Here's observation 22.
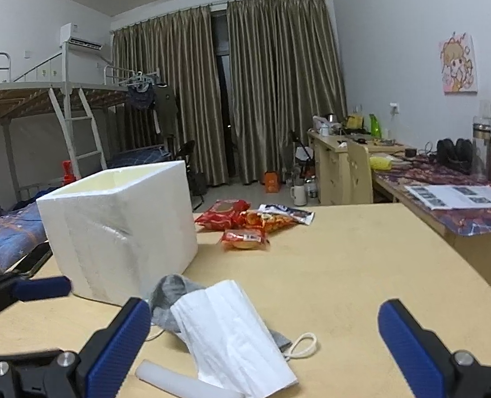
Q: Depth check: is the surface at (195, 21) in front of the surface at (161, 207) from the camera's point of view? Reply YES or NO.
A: NO
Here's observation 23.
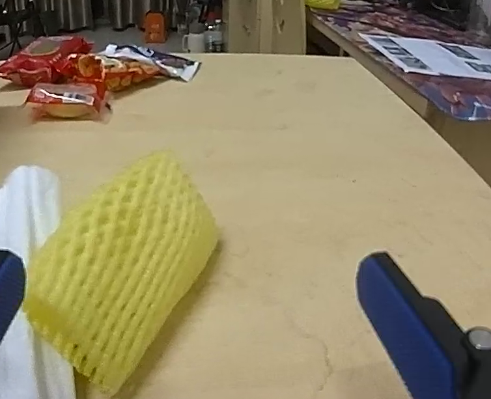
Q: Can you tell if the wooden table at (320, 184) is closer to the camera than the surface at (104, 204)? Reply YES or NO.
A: NO
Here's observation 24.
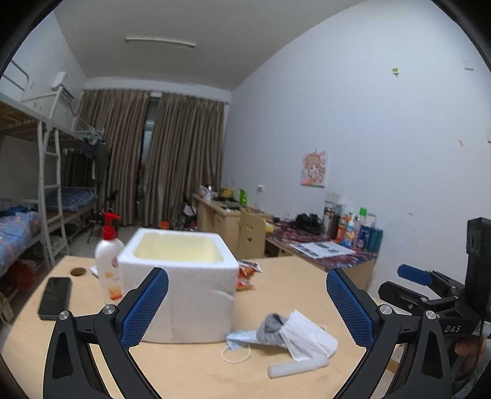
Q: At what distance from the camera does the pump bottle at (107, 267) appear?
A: 0.28 m.
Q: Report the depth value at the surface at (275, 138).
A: Depth: 2.07 m.
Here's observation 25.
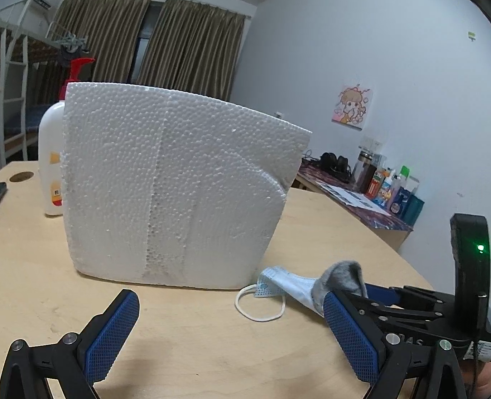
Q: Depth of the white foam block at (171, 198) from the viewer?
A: The camera is 0.14 m from the white foam block at (171, 198).
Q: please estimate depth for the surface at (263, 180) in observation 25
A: Around 0.16 m.
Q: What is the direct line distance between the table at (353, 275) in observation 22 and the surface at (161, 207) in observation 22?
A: Close to 0.27 m.
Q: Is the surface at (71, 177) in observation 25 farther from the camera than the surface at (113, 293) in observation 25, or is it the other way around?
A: Farther: the surface at (113, 293) in observation 25
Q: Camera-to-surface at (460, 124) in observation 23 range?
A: Somewhere near 0.42 m.
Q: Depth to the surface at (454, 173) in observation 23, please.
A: Around 0.31 m.
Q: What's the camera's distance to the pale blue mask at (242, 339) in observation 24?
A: Looks like 0.27 m.
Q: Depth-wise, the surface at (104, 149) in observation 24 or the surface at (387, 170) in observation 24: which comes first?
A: The surface at (387, 170) in observation 24 is nearer.
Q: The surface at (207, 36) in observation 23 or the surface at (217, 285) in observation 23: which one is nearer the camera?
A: The surface at (217, 285) in observation 23 is nearer the lens.
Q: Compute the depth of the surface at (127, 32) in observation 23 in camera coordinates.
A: It's 3.18 m away.
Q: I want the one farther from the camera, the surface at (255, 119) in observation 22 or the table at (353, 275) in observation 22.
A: The surface at (255, 119) in observation 22 lies farther out.
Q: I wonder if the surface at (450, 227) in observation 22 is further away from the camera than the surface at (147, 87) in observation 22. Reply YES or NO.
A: NO
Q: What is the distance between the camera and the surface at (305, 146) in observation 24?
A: Around 1.64 m.
